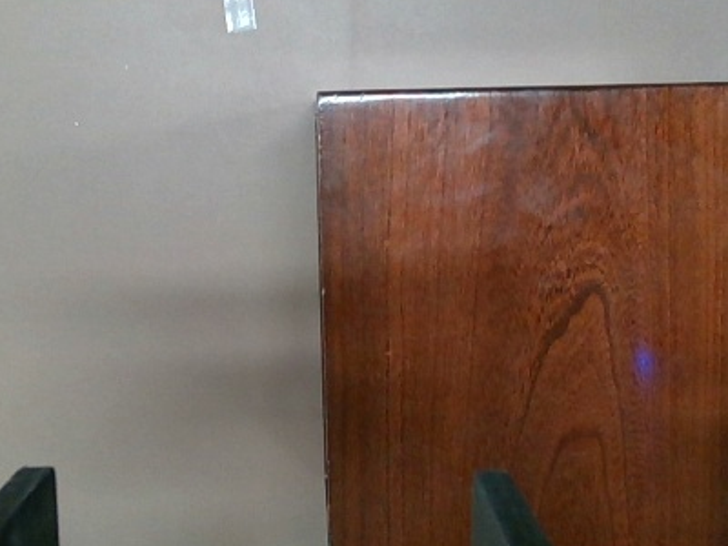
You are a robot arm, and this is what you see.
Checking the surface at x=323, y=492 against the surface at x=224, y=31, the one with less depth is the surface at x=224, y=31.
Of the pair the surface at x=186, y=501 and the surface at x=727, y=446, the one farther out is the surface at x=186, y=501.
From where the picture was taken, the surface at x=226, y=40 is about 0.57 meters away.
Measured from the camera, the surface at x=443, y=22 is 0.58 meters away.
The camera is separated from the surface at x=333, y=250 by 0.40 meters.
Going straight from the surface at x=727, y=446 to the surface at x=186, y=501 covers 0.44 meters.
